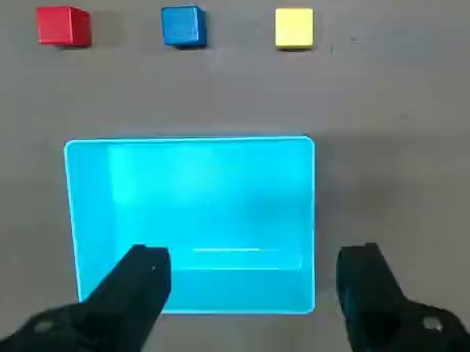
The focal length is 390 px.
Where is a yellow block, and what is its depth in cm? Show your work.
Location: (294, 28)
Edge pixels: (294, 7), (294, 50)
Size in pixels = 50 - 7 = 43 px
Physical size ~ 5.6 cm
Distance from the camera = focal length * physical size / size in pixels = 390 * 5.6 / 43 = 50.8 cm
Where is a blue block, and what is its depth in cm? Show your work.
Location: (184, 24)
Edge pixels: (161, 26), (206, 26)
Size in pixels = 206 - 161 = 45 px
Physical size ~ 6.0 cm
Distance from the camera = focal length * physical size / size in pixels = 390 * 6.0 / 45 = 52.0 cm
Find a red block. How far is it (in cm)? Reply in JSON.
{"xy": [62, 24], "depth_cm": 52.8}
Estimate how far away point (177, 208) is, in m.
0.61
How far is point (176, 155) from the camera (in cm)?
59.7
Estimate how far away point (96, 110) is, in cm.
59.1
